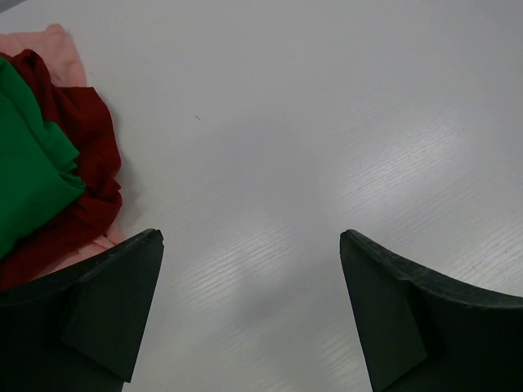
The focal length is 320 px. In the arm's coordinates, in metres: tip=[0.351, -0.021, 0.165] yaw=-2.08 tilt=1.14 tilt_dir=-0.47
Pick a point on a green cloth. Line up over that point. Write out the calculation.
Green cloth: pixel (38, 183)
Going straight down, the gripper lands at: (272, 258)
Offset right in the image ≈ -0.172 m
Offset up in the image ≈ 0.051 m
Image right, in the arm's axes = (cos(yaw), sin(yaw)) = (cos(-2.08), sin(-2.08)) = (-0.487, -0.873)
Image up, in the arm's axes = (-sin(yaw), cos(yaw)) = (0.873, -0.487)
Move = offset right × image right + offset up × image up = -0.172 × (-0.487, -0.873) + 0.051 × (0.873, -0.487) = (0.128, 0.125) m
Goal = tip + move = (0.351, -0.021) + (0.128, 0.125) = (0.479, 0.104) m
Length of the move = √(0.128² + 0.125²) = 0.179 m
Lined up already (within 0.02 m)? 0.179 ≥ 0.02, so no
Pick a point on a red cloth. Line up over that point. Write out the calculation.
Red cloth: pixel (78, 110)
Going straight down, the gripper lands at: (272, 258)
Offset right in the image ≈ -0.192 m
Offset up in the image ≈ 0.145 m
Image right, in the arm's axes = (cos(yaw), sin(yaw)) = (cos(-2.08), sin(-2.08)) = (-0.487, -0.873)
Image up, in the arm's axes = (-sin(yaw), cos(yaw)) = (0.873, -0.487)
Move = offset right × image right + offset up × image up = -0.192 × (-0.487, -0.873) + 0.145 × (0.873, -0.487) = (0.220, 0.097) m
Goal = tip + move = (0.351, -0.021) + (0.220, 0.097) = (0.571, 0.076) m
Length of the move = √(0.220² + 0.097²) = 0.240 m
Lined up already (within 0.02 m)? 0.240 ≥ 0.02, so no
